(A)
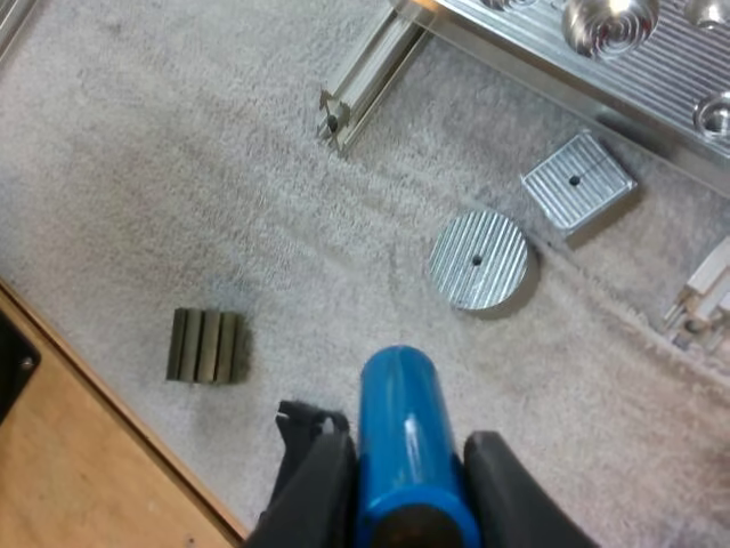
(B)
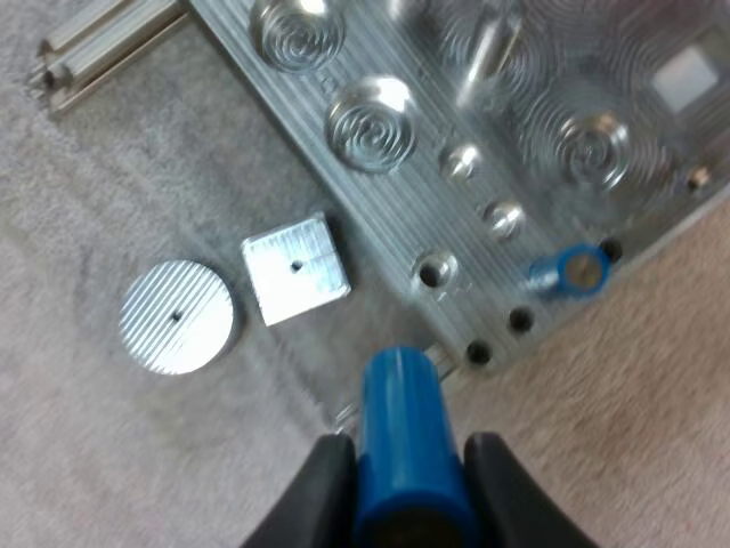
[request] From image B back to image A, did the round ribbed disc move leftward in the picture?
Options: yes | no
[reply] no
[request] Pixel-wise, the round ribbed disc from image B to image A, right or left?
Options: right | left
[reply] right
